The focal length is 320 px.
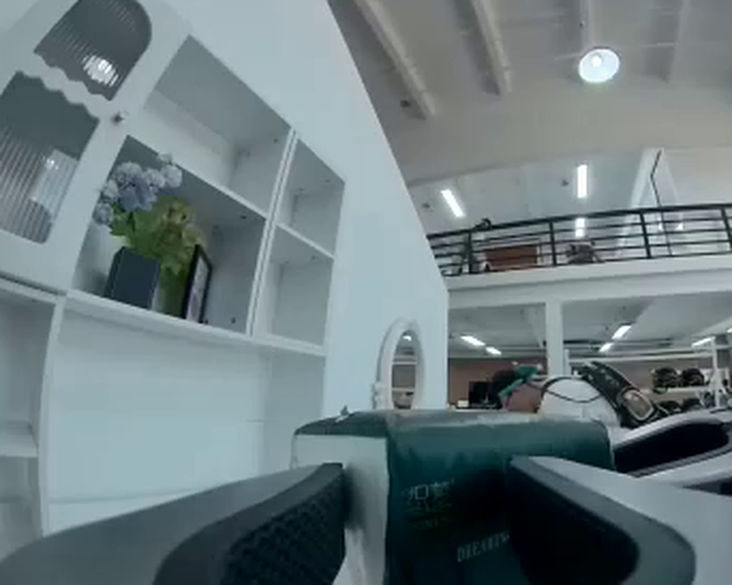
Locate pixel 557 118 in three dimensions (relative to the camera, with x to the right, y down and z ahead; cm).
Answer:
(298.1, -286.8, 430.0)

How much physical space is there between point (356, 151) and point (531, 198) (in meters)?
5.232

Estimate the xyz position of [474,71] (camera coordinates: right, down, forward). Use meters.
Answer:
(1.597, -3.549, 4.405)

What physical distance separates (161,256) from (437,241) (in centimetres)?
498.9

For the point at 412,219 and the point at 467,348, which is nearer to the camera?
the point at 412,219

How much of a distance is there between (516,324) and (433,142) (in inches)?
145.30

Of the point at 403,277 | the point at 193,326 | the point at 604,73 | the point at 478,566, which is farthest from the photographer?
the point at 604,73

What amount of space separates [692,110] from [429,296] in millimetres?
5392

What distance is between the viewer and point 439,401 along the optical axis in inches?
96.29

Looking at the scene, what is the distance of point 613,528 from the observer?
43mm

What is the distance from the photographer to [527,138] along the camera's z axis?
4576mm

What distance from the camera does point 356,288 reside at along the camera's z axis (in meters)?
1.614

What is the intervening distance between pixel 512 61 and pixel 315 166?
4.811 m

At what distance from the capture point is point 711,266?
277.4 cm

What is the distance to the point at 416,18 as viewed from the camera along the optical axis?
378.6 cm

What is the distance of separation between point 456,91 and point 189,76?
17.485 ft

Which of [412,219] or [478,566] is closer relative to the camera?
[478,566]

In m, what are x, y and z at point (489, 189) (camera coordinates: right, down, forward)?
(2.318, -2.014, 5.775)

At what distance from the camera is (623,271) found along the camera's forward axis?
342.1 centimetres

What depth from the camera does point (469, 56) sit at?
4192 millimetres

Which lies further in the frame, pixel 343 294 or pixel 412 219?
pixel 412 219

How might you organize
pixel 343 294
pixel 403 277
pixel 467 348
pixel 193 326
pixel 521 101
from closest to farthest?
pixel 193 326 < pixel 343 294 < pixel 403 277 < pixel 521 101 < pixel 467 348

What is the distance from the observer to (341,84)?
1623 millimetres
